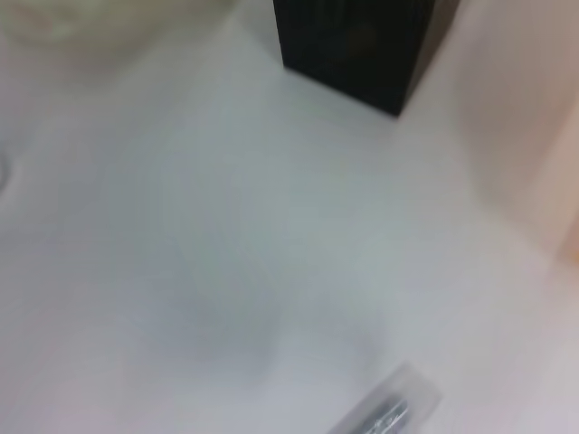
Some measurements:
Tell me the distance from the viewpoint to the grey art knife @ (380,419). The grey art knife @ (380,419) is at a depth of 25.8 centimeters.
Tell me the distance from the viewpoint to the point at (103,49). The point at (103,49) is at a depth of 31.9 centimeters.
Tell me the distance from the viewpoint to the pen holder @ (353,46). The pen holder @ (353,46) is at a depth of 25.0 centimeters.
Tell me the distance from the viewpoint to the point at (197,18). The point at (197,18) is at a depth of 31.9 centimeters.
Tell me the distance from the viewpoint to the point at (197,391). The point at (197,391) is at a depth of 27.1 centimeters.
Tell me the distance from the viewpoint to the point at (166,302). The point at (166,302) is at a depth of 28.2 centimeters.
